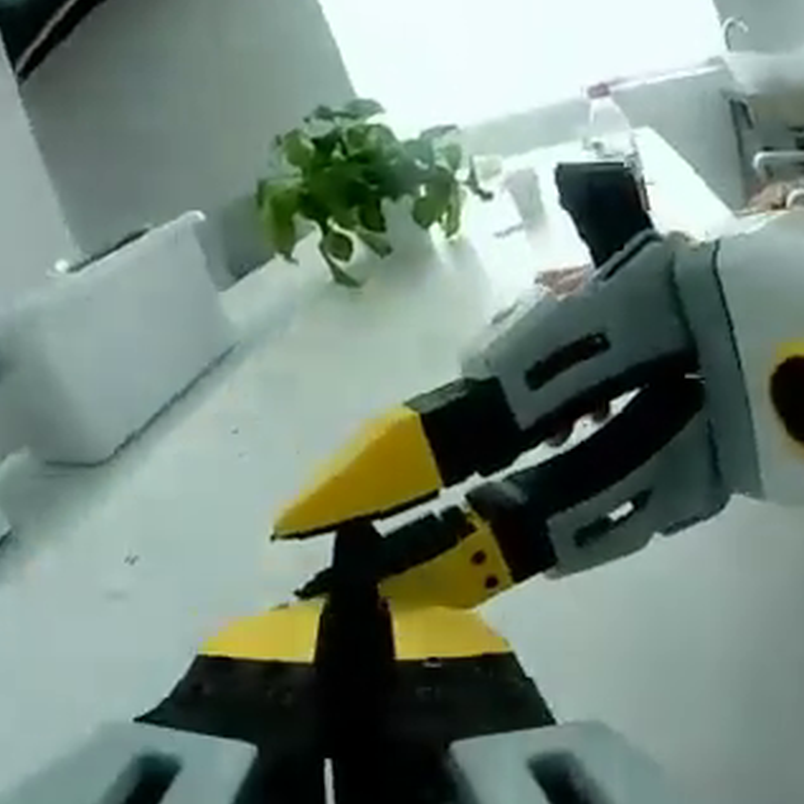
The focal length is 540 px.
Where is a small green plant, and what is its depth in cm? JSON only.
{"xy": [348, 166], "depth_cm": 90.9}
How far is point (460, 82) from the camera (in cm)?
225.2
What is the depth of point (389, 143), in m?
0.959
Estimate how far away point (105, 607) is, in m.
0.378
